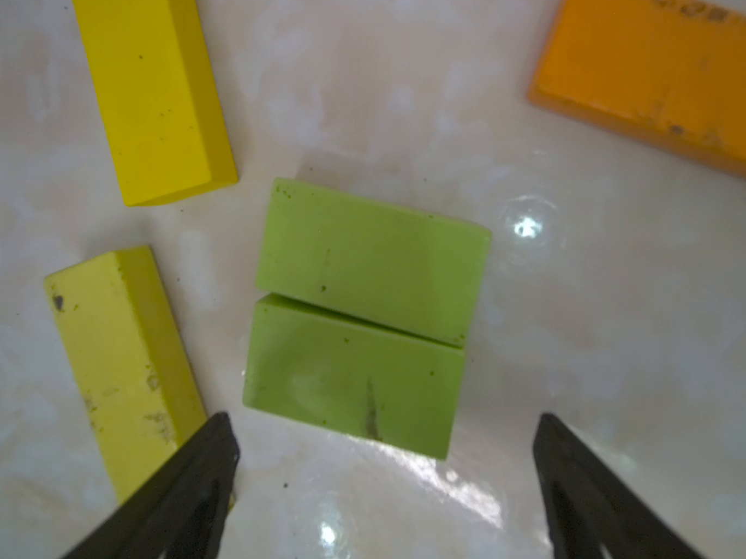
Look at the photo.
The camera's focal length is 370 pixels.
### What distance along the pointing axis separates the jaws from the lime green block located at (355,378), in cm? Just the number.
1.2

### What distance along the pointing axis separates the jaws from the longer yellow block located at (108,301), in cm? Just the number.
2.8

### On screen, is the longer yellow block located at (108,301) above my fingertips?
yes

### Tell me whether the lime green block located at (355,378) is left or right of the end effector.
left

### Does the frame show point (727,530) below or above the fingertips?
below

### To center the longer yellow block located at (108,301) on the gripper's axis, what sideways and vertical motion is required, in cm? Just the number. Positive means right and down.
-8.7, -2.1

